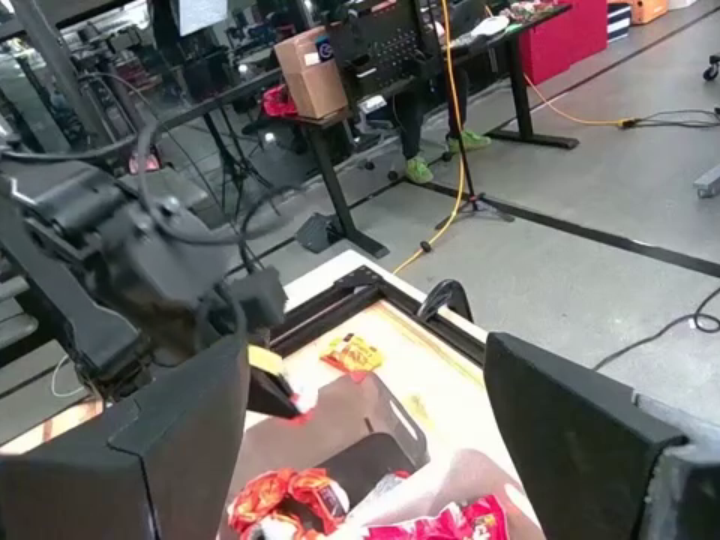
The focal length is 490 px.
<question>Who's closer to the camera, the spot at pixel <429, 44> or the spot at pixel <231, 68>?</question>
<answer>The spot at pixel <429, 44> is closer to the camera.</answer>
<question>So how much further back is the spot at pixel <581, 245> than the spot at pixel <599, 302>, then?</question>
<answer>Looks like 0.33 m.</answer>
<question>I want to know how far the spot at pixel <189, 416> is from the camera.</question>
<answer>0.07 m or so.</answer>
<question>What's the distance from my viewpoint to the spot at pixel <597, 135>?</question>
<answer>The camera is 3.05 m from the spot at pixel <597, 135>.</answer>
<question>How far off is the spot at pixel <255, 83> from whoever took this picture?</question>
<answer>3.24 m.</answer>
<question>Measure how far the spot at pixel <189, 416> and the spot at pixel <429, 44> are from each other.</question>
<answer>2.52 m or so.</answer>
<question>how far is it the spot at pixel <581, 245> to the spot at pixel <255, 83></question>
<answer>They're about 2.28 m apart.</answer>
